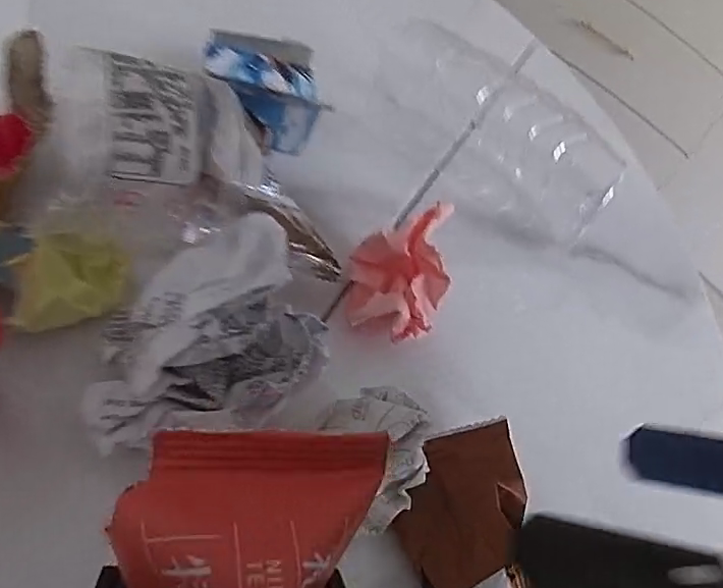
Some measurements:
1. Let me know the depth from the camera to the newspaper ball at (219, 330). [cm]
Estimated at 14.8 centimeters.
